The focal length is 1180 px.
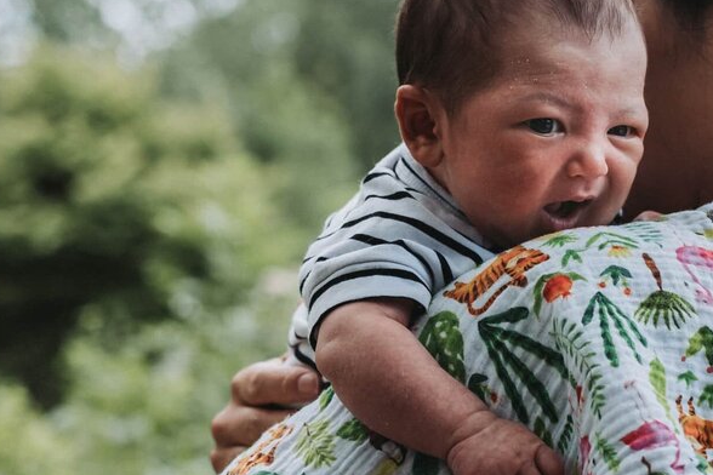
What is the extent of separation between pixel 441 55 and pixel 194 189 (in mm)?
8479

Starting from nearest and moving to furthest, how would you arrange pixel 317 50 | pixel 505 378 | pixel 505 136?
pixel 505 378
pixel 505 136
pixel 317 50

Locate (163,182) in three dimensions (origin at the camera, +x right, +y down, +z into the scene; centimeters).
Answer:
(-154, -44, 949)

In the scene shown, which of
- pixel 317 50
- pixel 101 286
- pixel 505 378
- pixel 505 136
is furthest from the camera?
pixel 317 50

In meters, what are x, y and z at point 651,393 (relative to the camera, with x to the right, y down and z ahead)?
(0.19, 0.10, 0.75)

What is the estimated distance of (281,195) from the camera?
12152 millimetres

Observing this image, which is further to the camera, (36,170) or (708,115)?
(36,170)

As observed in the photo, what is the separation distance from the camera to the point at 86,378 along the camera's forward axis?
4.72 meters

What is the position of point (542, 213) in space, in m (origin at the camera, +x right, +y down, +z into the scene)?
(0.16, -0.02, 1.01)

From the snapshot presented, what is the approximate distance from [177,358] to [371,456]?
3311 millimetres

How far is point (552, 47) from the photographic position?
98 centimetres

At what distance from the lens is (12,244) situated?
9602 millimetres

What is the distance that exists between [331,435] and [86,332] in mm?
8529

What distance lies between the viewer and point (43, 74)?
992 cm

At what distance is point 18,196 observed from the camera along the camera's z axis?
9.68m

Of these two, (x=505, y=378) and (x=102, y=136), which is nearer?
(x=505, y=378)

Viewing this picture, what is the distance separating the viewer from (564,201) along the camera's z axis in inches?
39.9

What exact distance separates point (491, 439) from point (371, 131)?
12965 millimetres

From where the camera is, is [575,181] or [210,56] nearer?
[575,181]

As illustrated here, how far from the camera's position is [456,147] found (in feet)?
3.35

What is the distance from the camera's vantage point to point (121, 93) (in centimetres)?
992

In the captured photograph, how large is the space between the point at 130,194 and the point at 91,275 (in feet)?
2.61

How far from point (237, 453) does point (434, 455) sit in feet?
1.62
